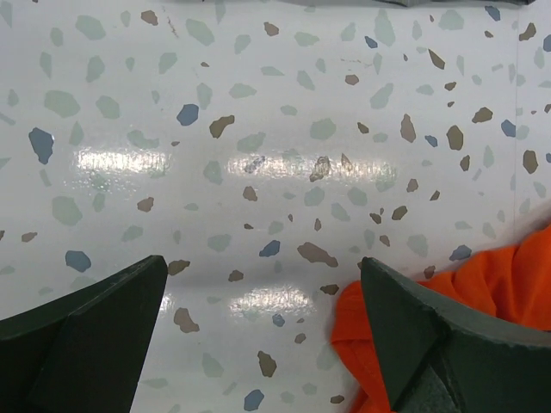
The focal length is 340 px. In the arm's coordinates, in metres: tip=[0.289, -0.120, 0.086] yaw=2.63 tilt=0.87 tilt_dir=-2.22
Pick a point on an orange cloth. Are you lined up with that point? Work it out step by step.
Orange cloth: at (504, 283)
Spot straight below the gripper: (247, 247)
Offset right in the picture ≈ 0.178 m
Offset up in the picture ≈ -0.025 m
Picture right, in the arm's axes = (cos(yaw), sin(yaw)) = (cos(2.63), sin(2.63)) = (-0.872, 0.490)
Picture up, in the arm's axes = (-sin(yaw), cos(yaw)) = (-0.490, -0.872)
Move = offset right · picture right + offset up · picture up = 0.178 · (-0.872, 0.490) + (-0.025) · (-0.490, -0.872) = (-0.143, 0.109) m
Goal = tip + move = (0.289, -0.120) + (-0.143, 0.109) = (0.146, -0.011) m
Length of the move = √((-0.143)² + 0.109²) = 0.180 m
Lined up (within 0.02 m)? 0.180 ≥ 0.02, so no
